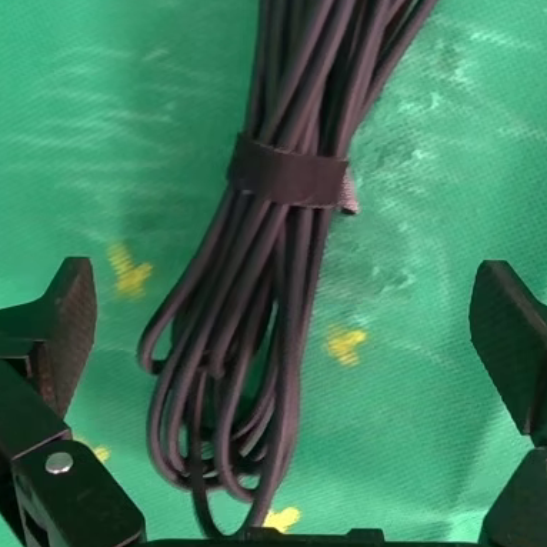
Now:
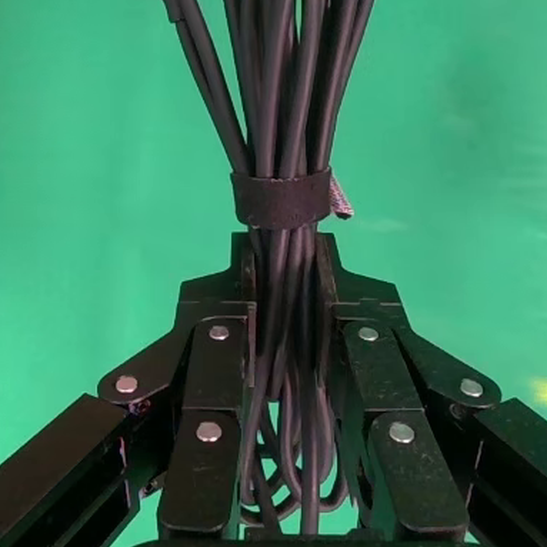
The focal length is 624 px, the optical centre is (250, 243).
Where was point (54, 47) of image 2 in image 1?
out of view
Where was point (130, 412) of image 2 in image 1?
on the gripper
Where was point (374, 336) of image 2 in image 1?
on the gripper
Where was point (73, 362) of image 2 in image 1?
out of view
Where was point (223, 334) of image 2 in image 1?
on the gripper
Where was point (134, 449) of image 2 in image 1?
on the gripper
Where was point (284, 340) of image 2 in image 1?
moved
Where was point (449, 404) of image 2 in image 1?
on the gripper
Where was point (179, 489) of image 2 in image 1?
on the gripper
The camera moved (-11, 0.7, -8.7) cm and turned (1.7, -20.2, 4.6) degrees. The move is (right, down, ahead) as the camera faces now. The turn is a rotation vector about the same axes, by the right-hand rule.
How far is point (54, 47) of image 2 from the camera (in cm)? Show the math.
In image 1: out of view, so can't triangulate
Depth ≈ 32.4 cm
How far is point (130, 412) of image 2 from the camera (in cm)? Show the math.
In image 1: it moves with the camera, so can't triangulate
Depth ≈ 10.3 cm
